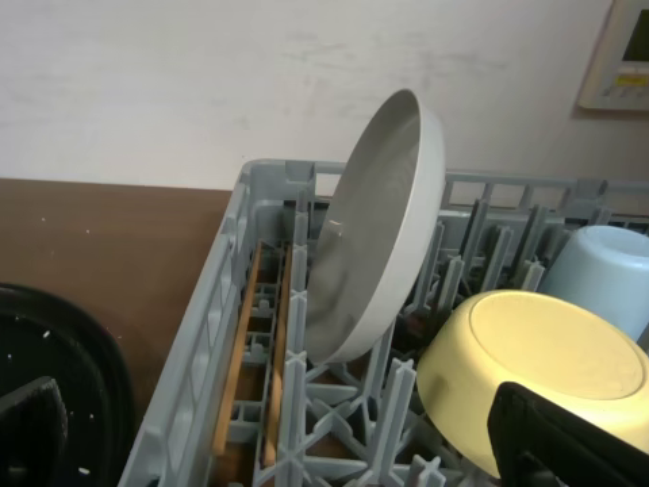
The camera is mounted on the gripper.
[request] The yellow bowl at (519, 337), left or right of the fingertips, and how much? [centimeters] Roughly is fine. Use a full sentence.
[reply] To be in line with the yellow bowl at (519, 337), the fingertips should slide 13 centimeters right.
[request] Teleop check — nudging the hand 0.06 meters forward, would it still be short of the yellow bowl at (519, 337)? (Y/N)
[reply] Y.
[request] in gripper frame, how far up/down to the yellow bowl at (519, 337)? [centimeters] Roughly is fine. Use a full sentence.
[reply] The up/down offset of the yellow bowl at (519, 337) from the tool axis, in gripper coordinates, is 7 centimeters down.
